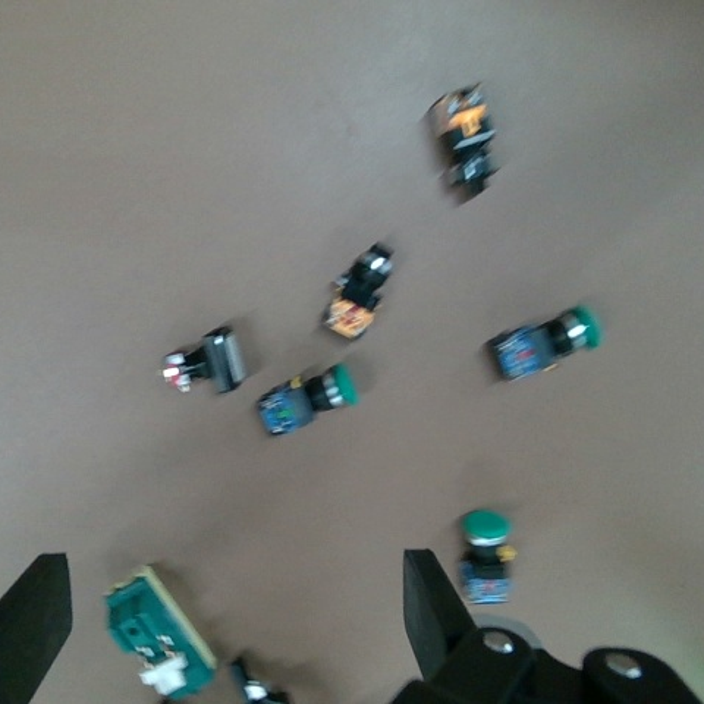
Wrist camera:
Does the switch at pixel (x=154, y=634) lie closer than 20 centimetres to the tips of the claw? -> No.
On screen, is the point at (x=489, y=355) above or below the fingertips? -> Above.
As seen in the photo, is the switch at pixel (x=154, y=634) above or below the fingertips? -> Below.
